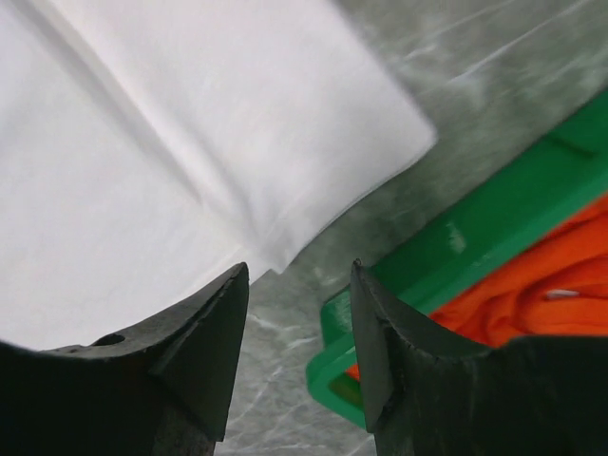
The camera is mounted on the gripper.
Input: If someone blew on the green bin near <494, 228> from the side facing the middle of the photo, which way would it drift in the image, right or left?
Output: Right.
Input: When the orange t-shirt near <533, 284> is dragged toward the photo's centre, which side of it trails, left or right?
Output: Right.
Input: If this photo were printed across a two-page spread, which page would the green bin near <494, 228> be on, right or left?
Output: Right.
